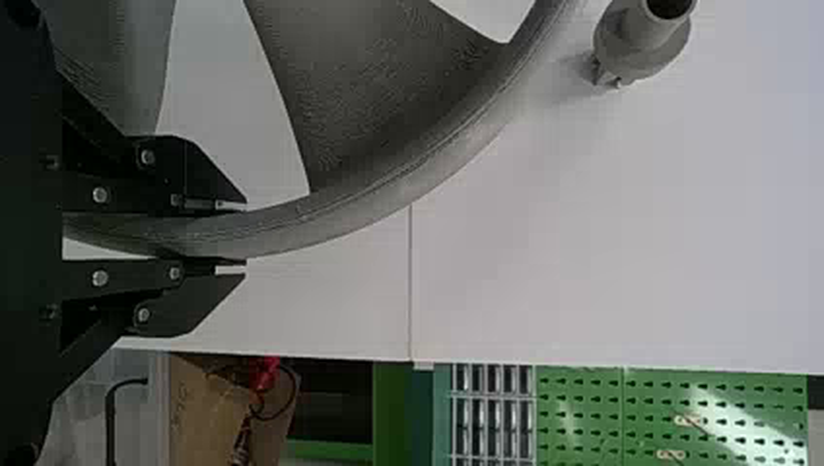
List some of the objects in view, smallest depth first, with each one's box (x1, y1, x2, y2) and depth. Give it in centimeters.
gray plastic pipe fitting: [593, 0, 698, 87]; 31.8 cm
cardboard box: [169, 355, 299, 466]; 77.2 cm
metal grate: [449, 365, 536, 466]; 110.0 cm
green perforated panel: [624, 371, 807, 466]; 118.7 cm
green perforated panel: [538, 367, 622, 466]; 122.2 cm

